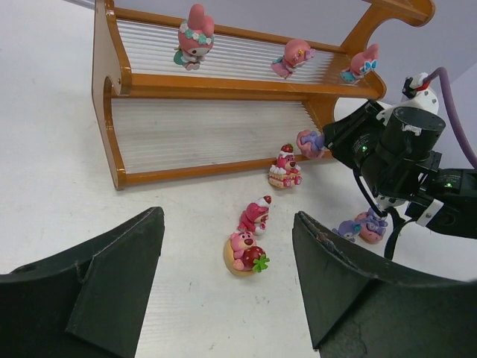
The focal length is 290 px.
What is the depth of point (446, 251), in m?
0.65
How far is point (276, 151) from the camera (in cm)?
59.4
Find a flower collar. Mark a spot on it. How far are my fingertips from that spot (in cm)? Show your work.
Where the fingertips would meet: pixel (227, 216), depth ≈ 14.9 cm
Flower collar: pixel (203, 40), depth ≈ 33.4 cm
Forward = object depth − fingertip depth = 33.4 − 14.9 = 18.5 cm
Right of the fingertips ≈ -3.4 cm
Down from the fingertips ≈ -17.9 cm
Distance = √(forward² + right² + down²) = √(18.5² + (-3.4)² + (-17.9)²) = 26.0 cm
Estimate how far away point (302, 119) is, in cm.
69.0
